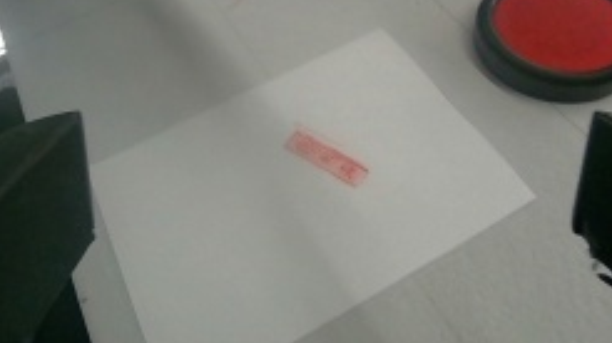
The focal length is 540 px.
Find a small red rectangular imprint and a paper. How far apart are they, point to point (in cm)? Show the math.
Small red rectangular imprint: pixel (307, 147), depth ≈ 22.4 cm
Paper: pixel (259, 242), depth ≈ 20.2 cm
Offset across the image ≈ 3.8 cm
Depth offset = 22.4 - 20.2 = 2.2 cm
Total distance = √(offset across the image² + depth offset²) = √(3.8² + 2.2²) = 4.4 cm
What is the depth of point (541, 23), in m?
0.234
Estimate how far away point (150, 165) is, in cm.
22.9
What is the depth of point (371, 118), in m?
0.229
